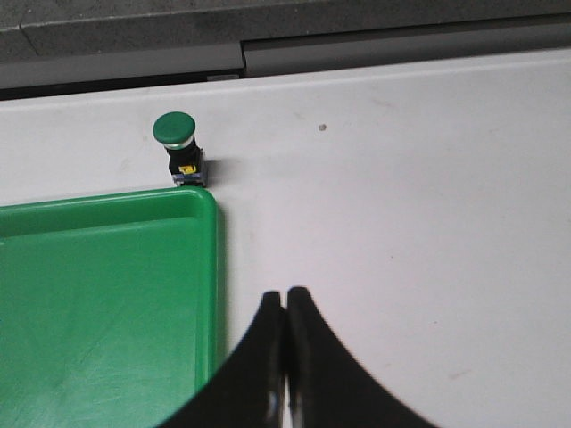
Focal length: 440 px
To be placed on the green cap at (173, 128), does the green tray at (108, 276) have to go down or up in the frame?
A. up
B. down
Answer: A
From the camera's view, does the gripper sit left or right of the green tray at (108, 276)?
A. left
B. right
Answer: B
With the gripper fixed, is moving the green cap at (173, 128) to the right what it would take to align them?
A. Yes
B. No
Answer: A
